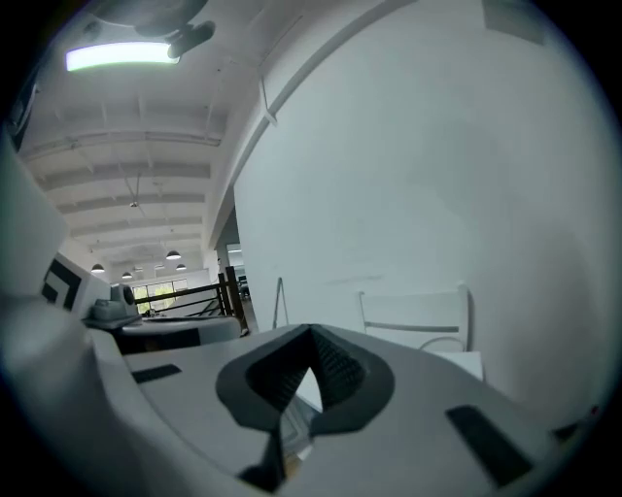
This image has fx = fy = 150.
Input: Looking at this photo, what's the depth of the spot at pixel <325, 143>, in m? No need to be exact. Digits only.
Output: 0.57
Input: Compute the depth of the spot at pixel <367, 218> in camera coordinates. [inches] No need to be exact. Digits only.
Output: 19
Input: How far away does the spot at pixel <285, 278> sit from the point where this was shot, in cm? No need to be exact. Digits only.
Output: 91
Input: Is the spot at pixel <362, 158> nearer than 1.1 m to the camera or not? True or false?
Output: true
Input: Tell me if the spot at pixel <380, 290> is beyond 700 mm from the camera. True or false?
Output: false
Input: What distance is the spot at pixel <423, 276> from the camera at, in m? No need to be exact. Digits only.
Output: 0.37
